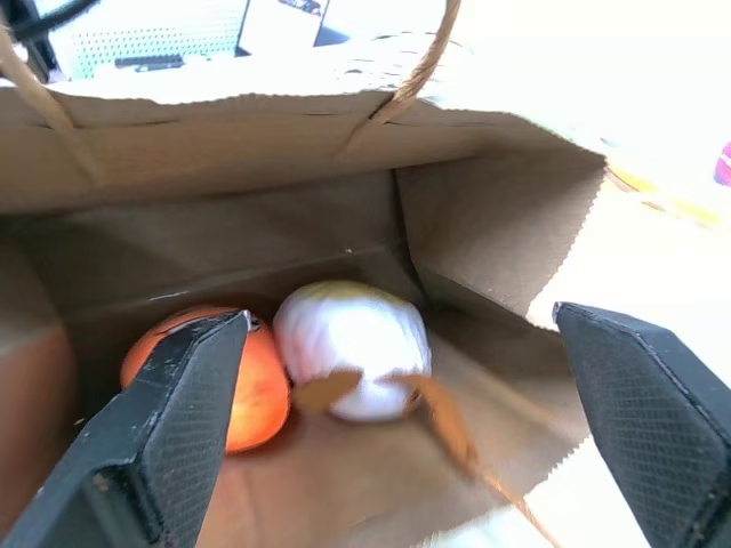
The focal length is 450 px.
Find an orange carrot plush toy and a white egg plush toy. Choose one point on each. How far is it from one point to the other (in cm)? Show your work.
Orange carrot plush toy: pixel (259, 410), depth ≈ 18.6 cm
White egg plush toy: pixel (334, 325), depth ≈ 20.1 cm
Gap across the image ≈ 4.4 cm
Depth gap = 20.1 - 18.6 = 1.5 cm
Straight-line distance = √(gap across the image² + depth gap²) = √(4.4² + 1.5²) = 4.6 cm
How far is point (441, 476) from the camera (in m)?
0.180
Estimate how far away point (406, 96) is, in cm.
9.3
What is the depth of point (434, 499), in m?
0.172
